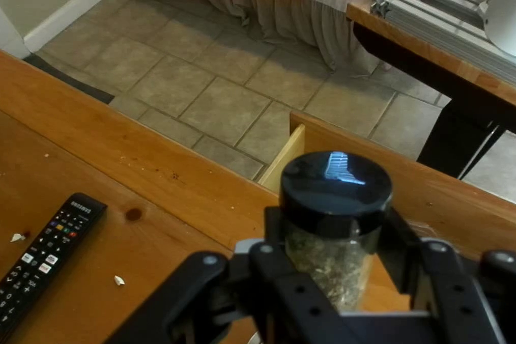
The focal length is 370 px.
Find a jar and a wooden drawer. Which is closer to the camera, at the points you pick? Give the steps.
Jar: pixel (336, 184), depth ~ 14.4 cm
Wooden drawer: pixel (471, 218), depth ~ 57.6 cm
Compare the depths: 14.4 < 57.6
Closer to the camera: jar
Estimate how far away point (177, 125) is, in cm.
160.6
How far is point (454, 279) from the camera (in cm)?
10.2
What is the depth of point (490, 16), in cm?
61.6
